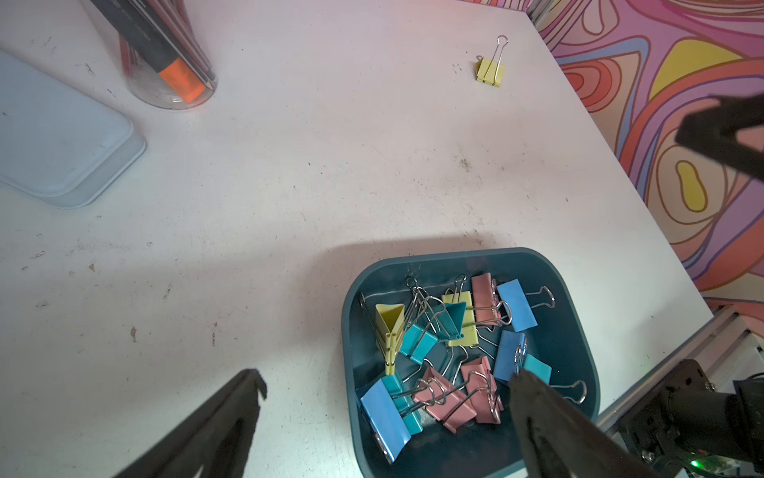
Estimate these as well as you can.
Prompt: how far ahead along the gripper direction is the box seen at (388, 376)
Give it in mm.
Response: 93 millimeters.

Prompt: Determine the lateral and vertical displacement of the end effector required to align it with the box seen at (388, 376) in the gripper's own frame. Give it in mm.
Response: 4 millimeters right, 119 millimeters down.

